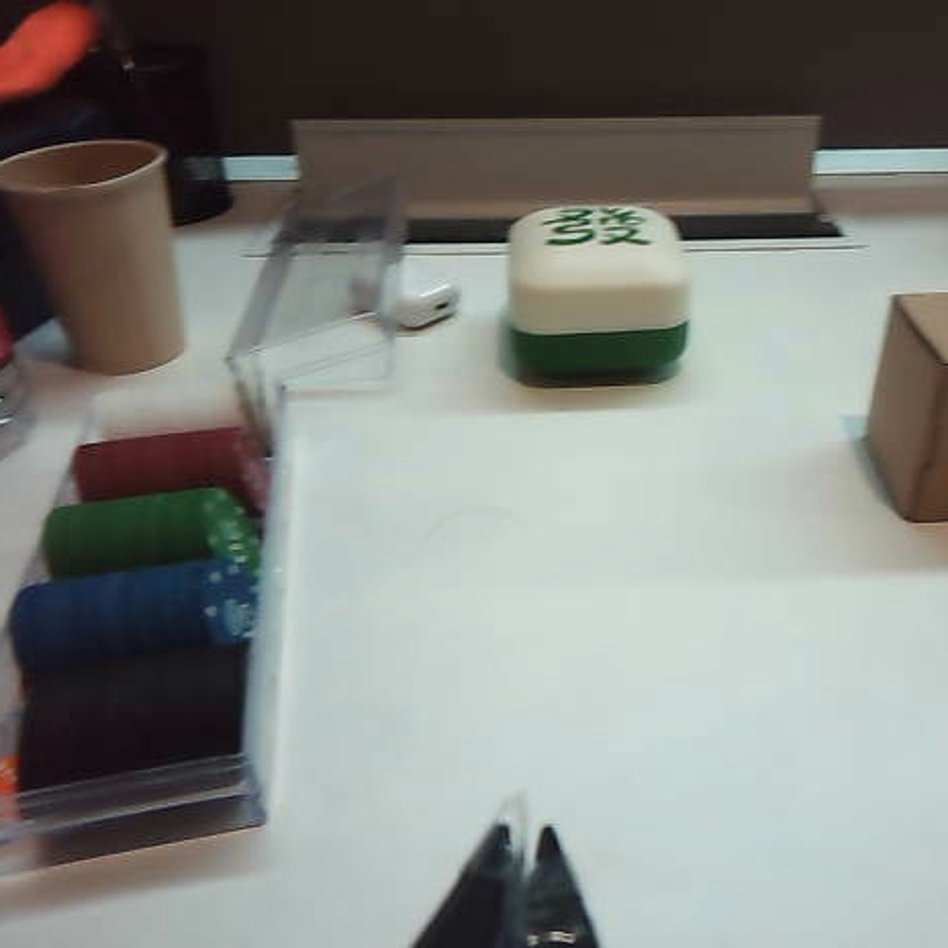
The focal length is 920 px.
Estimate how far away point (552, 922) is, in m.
0.08
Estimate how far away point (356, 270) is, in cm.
55.0
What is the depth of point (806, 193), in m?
0.68
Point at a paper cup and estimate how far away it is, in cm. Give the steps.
Location: (90, 209)
Endpoints: (73, 143), (97, 370)
Apparent span = √((97 − 73)² + (370 − 143)²) = 228 px
True span ≈ 10.8 cm
Distance = focal length × true span / apparent span = 920 × 10.8 / 228 = 43.6 cm
